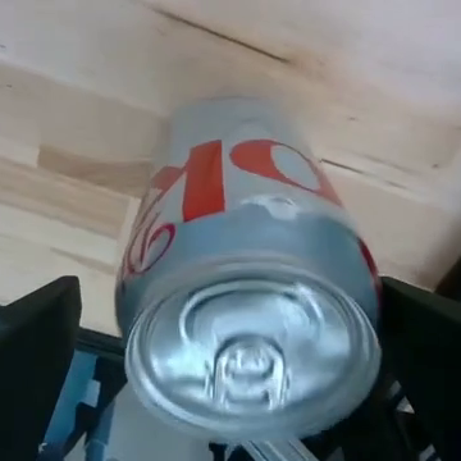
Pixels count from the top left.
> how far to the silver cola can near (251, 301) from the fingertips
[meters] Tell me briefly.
Around 0.019 metres, I'd say.
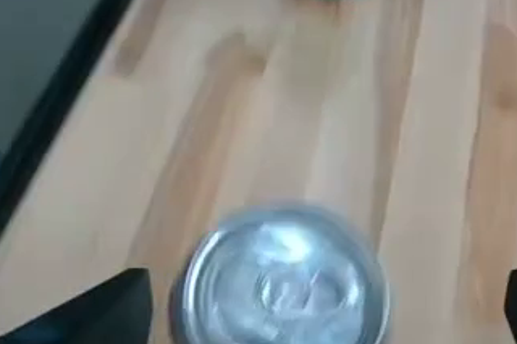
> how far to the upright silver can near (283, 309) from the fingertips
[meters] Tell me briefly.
Around 0.033 metres, I'd say.
